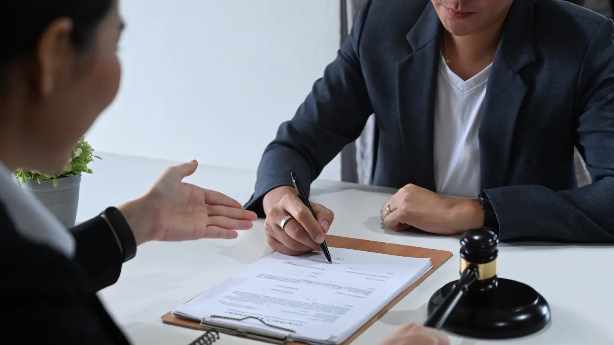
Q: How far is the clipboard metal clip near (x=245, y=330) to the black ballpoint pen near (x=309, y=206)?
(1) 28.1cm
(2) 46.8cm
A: (1) 28.1cm
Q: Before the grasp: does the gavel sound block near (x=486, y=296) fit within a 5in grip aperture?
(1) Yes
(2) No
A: (1) Yes
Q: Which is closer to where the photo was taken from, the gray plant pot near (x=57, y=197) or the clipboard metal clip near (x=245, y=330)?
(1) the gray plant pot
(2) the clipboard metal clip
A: (2) the clipboard metal clip
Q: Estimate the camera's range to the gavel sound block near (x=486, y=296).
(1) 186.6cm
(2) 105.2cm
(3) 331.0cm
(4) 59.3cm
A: (2) 105.2cm
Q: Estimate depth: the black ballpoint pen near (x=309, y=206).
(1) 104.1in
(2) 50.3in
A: (2) 50.3in
